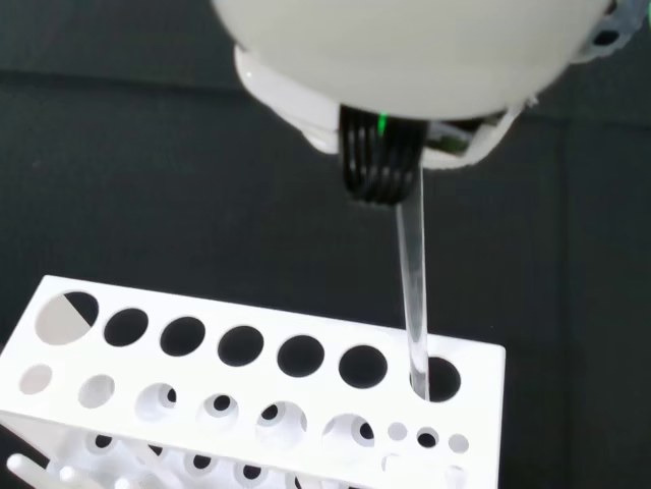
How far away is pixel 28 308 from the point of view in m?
0.312

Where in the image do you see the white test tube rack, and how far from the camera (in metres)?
[255, 409], 0.271 metres

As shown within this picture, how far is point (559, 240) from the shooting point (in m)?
0.412

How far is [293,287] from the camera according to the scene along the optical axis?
40.9 centimetres

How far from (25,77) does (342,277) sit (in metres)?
0.364

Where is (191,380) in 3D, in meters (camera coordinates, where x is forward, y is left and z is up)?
(0.281, 0.061, -0.061)

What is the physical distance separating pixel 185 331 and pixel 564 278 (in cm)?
24.3

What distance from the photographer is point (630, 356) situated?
36.2 cm

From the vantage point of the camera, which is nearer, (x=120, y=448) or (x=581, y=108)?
(x=120, y=448)

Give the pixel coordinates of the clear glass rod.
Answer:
(414, 286)

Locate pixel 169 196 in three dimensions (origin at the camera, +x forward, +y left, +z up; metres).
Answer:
(0.466, 0.119, 0.037)

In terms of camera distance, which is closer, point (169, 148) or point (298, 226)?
point (298, 226)

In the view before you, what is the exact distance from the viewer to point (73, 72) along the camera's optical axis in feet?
1.846

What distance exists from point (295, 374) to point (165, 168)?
205 mm

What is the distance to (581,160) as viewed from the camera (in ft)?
1.479

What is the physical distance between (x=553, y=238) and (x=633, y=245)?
1.91 inches

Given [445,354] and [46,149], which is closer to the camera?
[445,354]

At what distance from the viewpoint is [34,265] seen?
0.438 metres

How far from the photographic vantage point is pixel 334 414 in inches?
10.51
